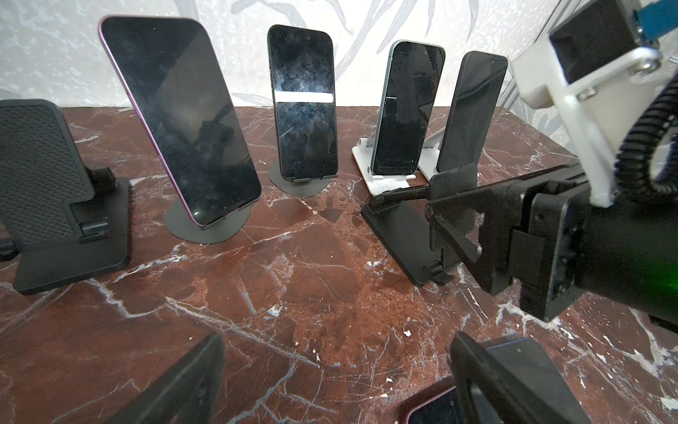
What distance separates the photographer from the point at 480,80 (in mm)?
309

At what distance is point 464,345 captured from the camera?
0.280 ft

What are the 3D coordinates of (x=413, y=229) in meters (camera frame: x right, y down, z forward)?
(0.095, 0.022, 0.299)

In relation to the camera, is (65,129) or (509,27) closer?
(65,129)

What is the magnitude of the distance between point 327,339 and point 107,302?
18.3 centimetres

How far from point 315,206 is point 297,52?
16.1cm

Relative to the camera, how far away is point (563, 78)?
0.389 ft

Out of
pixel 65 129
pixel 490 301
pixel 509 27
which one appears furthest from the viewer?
pixel 509 27

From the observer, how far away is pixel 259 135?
0.379 m

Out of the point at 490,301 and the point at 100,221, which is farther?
the point at 490,301

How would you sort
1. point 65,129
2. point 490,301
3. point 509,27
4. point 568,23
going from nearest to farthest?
point 568,23, point 65,129, point 490,301, point 509,27

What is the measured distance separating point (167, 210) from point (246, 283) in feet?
0.399

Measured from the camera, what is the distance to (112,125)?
0.330 metres

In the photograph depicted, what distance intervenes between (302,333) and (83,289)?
0.185 m

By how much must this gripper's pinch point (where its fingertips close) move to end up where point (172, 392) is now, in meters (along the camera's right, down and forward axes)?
(-0.047, -0.002, -0.028)

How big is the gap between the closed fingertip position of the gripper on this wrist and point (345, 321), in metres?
0.131

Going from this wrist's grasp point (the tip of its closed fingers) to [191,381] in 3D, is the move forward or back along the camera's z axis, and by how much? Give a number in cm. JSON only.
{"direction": "back", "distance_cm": 1.9}

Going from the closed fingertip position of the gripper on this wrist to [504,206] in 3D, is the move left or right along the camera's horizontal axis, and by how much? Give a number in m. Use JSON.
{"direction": "right", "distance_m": 0.094}

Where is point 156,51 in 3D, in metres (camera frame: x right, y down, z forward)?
(-0.130, -0.108, 0.171)

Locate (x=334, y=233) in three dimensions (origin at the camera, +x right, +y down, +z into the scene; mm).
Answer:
(-3, 25, 282)

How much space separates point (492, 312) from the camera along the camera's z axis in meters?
0.252

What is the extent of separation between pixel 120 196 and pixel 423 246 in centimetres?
33.8

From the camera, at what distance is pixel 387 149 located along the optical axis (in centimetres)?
30.9

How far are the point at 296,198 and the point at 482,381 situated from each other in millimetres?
260

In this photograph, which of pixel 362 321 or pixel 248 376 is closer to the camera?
pixel 248 376

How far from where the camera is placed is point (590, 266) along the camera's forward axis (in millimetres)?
122

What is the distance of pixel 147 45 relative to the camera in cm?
16.6
